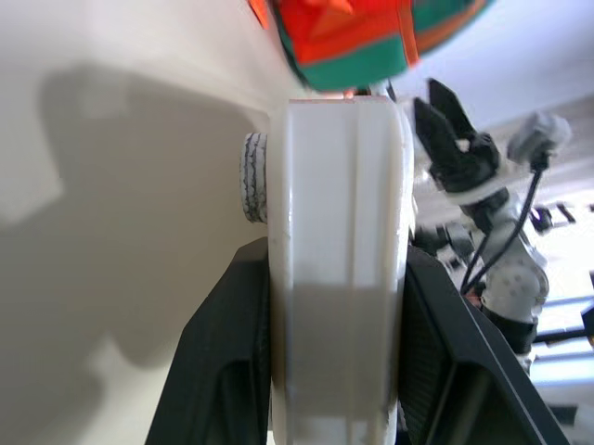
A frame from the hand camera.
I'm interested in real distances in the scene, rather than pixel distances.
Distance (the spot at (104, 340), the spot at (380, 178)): 7 centimetres
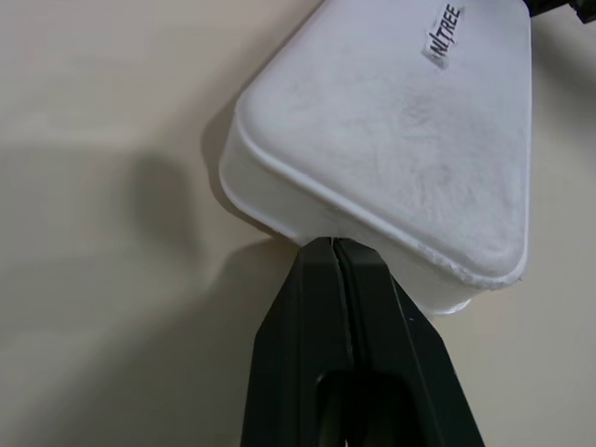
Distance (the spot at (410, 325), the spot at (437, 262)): 3 centimetres
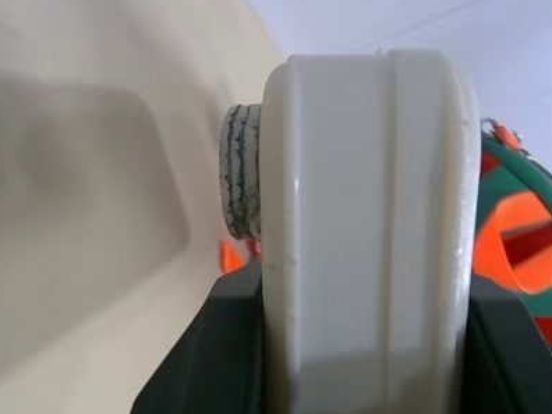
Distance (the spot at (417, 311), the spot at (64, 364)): 11 centimetres
